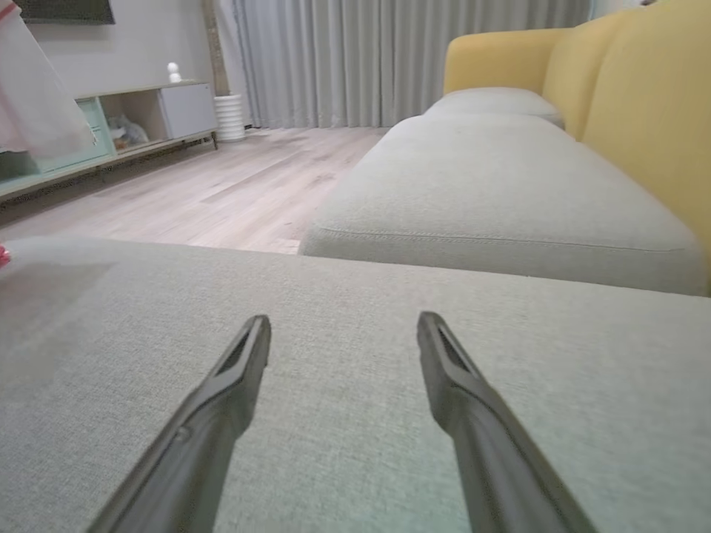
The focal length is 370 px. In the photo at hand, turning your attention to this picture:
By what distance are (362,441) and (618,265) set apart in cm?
46.4

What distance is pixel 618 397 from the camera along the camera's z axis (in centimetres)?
19.3

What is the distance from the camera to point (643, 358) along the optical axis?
0.728 feet

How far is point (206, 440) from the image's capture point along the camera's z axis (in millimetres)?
66

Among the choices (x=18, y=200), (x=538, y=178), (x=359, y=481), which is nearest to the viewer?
(x=359, y=481)

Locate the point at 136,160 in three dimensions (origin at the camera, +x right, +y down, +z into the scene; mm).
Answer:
(-1694, -823, 2797)

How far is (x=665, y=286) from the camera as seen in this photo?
1.552 ft

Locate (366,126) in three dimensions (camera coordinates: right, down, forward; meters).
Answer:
(0.104, -1.327, 3.603)

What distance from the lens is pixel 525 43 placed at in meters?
2.300

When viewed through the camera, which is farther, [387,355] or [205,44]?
[205,44]

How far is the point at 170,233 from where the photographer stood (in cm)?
146.4

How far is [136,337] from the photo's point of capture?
9.71 inches

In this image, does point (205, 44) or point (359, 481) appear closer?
point (359, 481)

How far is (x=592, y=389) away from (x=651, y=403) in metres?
0.028

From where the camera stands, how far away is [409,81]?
336.4 centimetres

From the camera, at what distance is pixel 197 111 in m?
2.714

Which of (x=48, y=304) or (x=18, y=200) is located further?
(x=18, y=200)

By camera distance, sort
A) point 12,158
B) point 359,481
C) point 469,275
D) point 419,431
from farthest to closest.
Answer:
1. point 12,158
2. point 469,275
3. point 419,431
4. point 359,481

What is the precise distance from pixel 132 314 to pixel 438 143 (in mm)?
754

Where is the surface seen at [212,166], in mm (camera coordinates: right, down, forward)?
(-964, -667, 2464)

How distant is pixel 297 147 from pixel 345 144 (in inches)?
14.57

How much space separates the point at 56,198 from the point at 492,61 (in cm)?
275.5

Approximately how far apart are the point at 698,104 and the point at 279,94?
145.17 inches
